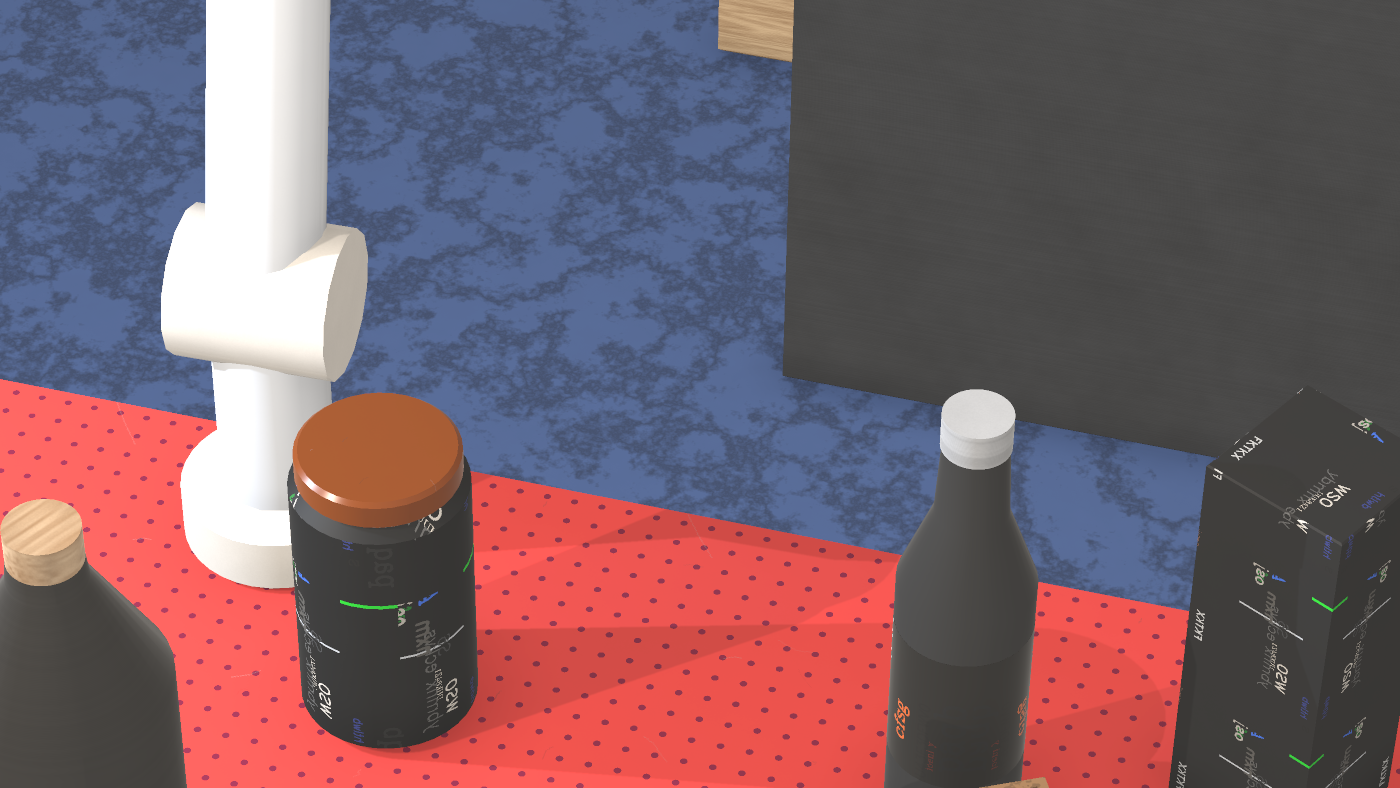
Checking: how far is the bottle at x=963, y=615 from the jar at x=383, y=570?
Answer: Around 0.25 m.
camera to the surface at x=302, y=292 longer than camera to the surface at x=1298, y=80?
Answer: No.
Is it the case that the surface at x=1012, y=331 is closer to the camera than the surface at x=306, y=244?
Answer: No.
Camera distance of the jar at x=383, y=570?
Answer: Around 1.92 m.
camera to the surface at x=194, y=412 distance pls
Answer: Around 3.47 m.
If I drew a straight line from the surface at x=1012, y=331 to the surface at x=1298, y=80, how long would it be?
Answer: Around 0.34 m.
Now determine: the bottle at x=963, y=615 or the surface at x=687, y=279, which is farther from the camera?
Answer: The surface at x=687, y=279.
